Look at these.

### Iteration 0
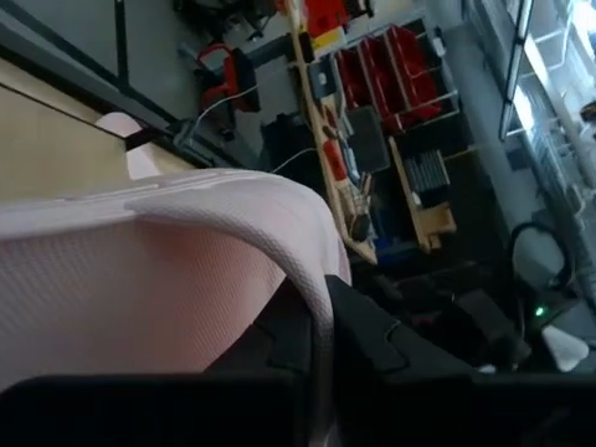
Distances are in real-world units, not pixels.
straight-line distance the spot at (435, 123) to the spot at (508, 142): 0.77 m.

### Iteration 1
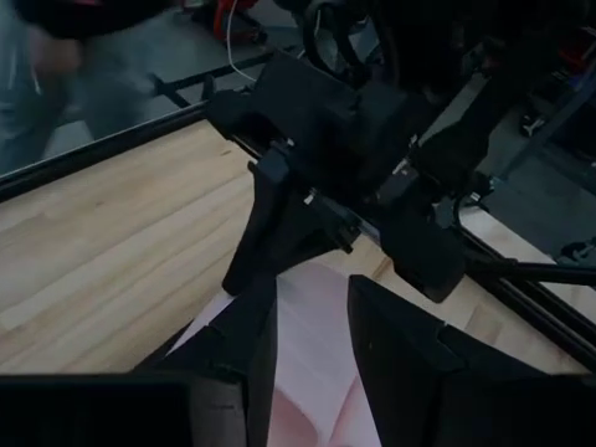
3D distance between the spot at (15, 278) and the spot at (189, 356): 0.46 m.
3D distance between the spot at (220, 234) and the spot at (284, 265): 0.32 m.

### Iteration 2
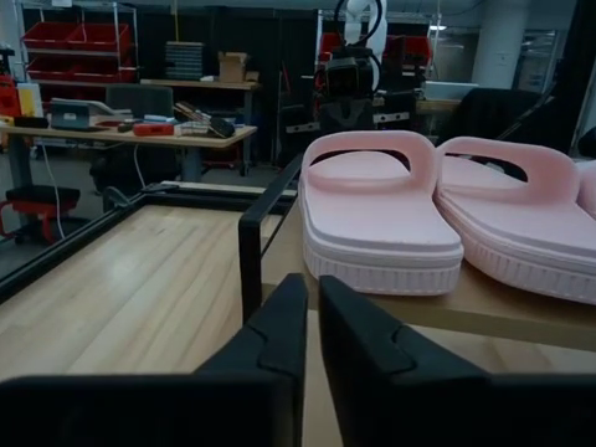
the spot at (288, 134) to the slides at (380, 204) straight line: 0.37 m.

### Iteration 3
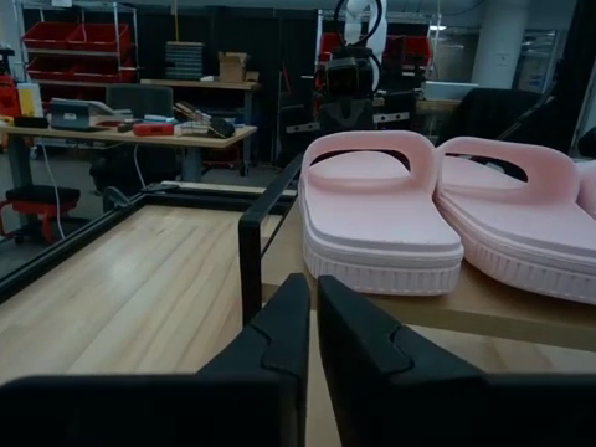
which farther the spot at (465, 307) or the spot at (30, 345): The spot at (30, 345).
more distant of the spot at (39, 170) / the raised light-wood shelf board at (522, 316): The spot at (39, 170).
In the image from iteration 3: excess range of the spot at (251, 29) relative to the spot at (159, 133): 2.30 m.
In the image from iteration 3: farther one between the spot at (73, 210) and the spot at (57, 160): The spot at (57, 160).
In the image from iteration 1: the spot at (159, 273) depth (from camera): 0.48 m.
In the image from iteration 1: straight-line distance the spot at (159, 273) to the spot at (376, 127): 0.37 m.
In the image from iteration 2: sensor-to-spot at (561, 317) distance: 0.19 m.
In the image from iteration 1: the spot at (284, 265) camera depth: 0.24 m.
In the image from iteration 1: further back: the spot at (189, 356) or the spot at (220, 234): The spot at (220, 234).
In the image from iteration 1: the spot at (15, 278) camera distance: 0.42 m.
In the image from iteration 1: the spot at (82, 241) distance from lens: 0.48 m.
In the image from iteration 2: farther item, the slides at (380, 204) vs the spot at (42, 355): The spot at (42, 355).
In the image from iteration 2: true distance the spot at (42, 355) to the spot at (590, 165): 0.48 m.
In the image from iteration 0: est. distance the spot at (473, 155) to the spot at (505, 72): 0.91 m.
